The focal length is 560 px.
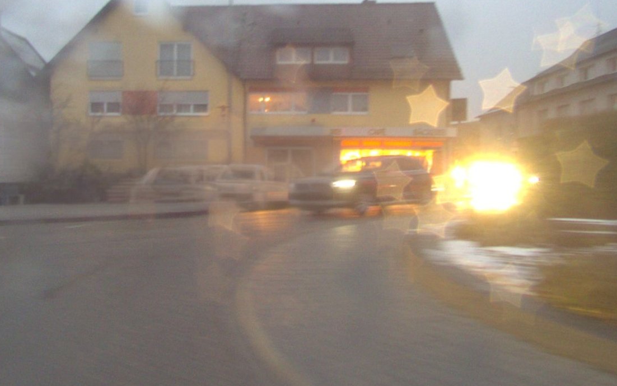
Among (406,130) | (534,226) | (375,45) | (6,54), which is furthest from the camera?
(6,54)

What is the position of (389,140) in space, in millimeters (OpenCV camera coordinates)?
(4555, -2940, 32025)

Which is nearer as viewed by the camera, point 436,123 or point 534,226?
point 534,226

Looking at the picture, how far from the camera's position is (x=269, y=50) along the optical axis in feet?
109

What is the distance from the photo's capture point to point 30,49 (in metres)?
44.7

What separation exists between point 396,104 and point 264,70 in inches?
304

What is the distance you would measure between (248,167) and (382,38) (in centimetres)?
1141

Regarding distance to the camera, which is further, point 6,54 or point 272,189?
point 6,54

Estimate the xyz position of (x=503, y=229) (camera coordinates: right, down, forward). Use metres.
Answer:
(2.61, 0.46, 7.81)

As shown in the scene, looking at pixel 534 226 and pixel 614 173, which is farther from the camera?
pixel 614 173

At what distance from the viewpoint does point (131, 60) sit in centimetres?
3159

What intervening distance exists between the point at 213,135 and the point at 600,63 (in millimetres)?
28542

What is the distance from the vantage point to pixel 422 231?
30.2 ft

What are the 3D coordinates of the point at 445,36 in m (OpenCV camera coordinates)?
(8.29, -9.31, 34.22)

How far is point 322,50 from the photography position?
32606 millimetres

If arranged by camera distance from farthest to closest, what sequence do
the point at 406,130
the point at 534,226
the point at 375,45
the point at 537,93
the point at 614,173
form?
the point at 537,93
the point at 375,45
the point at 406,130
the point at 614,173
the point at 534,226

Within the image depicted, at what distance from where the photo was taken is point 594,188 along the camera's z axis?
29.2 feet

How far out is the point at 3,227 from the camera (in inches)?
517

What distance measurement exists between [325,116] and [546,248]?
25.1 m

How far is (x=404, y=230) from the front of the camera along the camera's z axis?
1040cm

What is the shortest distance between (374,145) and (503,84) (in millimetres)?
24669

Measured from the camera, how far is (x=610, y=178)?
8.46 meters

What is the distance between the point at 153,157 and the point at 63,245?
23.7m
